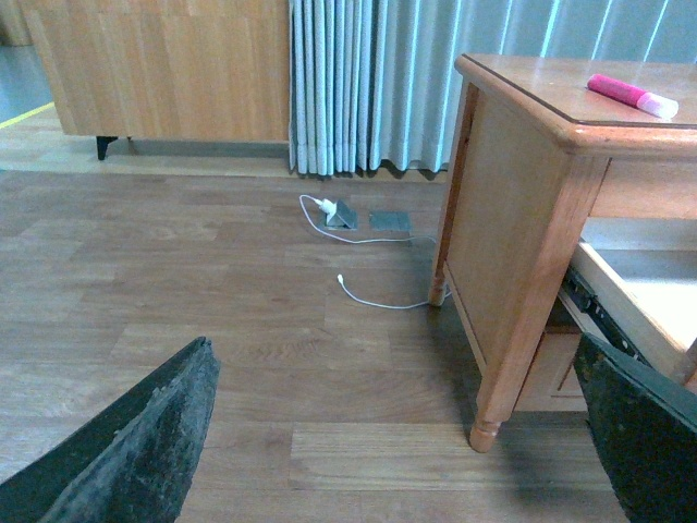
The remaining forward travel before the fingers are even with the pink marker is 0.325 m.
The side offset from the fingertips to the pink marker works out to 0.274 m right.
